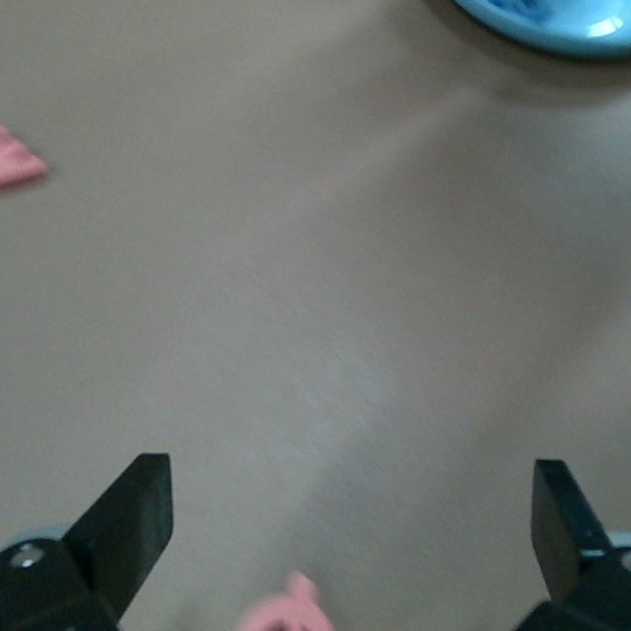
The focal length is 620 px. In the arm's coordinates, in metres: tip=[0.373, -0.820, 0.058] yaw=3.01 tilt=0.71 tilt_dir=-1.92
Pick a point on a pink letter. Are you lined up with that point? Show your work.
Pink letter: pixel (286, 609)
Going straight down, the gripper lands at: (333, 534)
Gap right in the image ≈ -0.015 m
Gap up in the image ≈ -0.024 m
Image right, in the arm's axes = (cos(yaw), sin(yaw)) = (cos(3.01), sin(3.01)) = (-0.991, 0.131)
Image up, in the arm's axes = (-sin(yaw), cos(yaw)) = (-0.131, -0.991)
Move = gap right × image right + gap up × image up = -0.015 × (-0.991, 0.131) + (-0.024) × (-0.131, -0.991) = (0.018, 0.022) m
New position = tip + move = (0.373, -0.820) + (0.018, 0.022) = (0.391, -0.798) m
Length of the move = √(0.018² + 0.022²) = 0.028 m
Lined up (within 0.02 m)? 0.028 ≥ 0.02, so no
